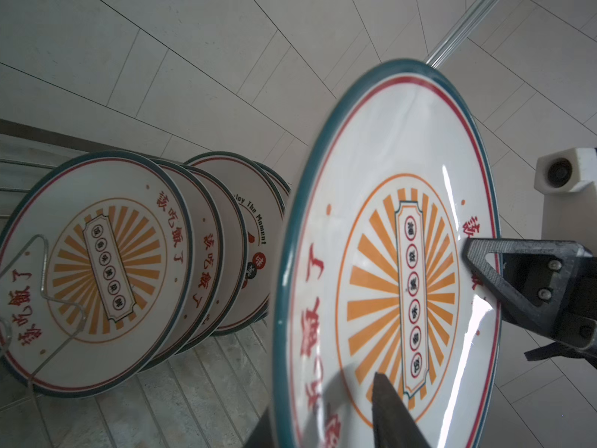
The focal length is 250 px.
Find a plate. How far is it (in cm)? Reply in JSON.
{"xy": [99, 206], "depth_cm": 22.1}
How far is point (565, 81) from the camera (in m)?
0.57
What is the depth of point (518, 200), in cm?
61.0
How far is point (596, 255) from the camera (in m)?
0.19
